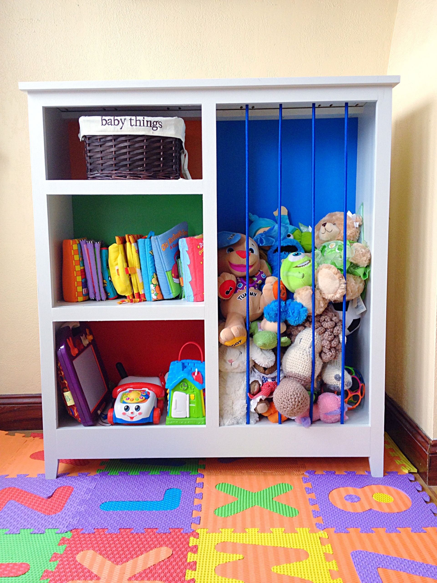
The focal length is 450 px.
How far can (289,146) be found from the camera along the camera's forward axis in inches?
68.7

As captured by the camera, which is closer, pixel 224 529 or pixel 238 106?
pixel 224 529

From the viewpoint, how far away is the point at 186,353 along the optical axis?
1910 mm

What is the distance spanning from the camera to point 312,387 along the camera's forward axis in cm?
150

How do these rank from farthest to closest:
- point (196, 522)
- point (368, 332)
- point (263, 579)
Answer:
point (368, 332), point (196, 522), point (263, 579)

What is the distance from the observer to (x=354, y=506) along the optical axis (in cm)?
133

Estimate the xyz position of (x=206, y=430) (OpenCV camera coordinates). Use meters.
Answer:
(-0.04, 0.47, 1.51)

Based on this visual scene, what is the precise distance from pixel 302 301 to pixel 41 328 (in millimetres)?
864

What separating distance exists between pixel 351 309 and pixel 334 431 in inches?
16.4

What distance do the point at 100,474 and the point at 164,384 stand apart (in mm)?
392

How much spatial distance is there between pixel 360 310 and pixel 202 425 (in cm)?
67

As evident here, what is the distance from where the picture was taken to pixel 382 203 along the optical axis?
1433 mm

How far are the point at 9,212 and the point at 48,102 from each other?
59cm

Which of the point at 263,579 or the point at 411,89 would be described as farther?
the point at 411,89

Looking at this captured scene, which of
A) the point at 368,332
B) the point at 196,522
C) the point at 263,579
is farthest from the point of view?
the point at 368,332

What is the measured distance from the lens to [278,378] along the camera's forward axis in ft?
4.99

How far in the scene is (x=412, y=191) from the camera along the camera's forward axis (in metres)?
1.58

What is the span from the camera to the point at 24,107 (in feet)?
5.89

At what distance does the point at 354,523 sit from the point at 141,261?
40.9 inches

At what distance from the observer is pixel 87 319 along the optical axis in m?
1.48

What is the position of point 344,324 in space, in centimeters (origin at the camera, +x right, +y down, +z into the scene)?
(42, 11, 150)

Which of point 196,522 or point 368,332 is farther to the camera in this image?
point 368,332

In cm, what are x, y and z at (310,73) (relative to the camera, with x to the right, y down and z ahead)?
(36, -85, 175)
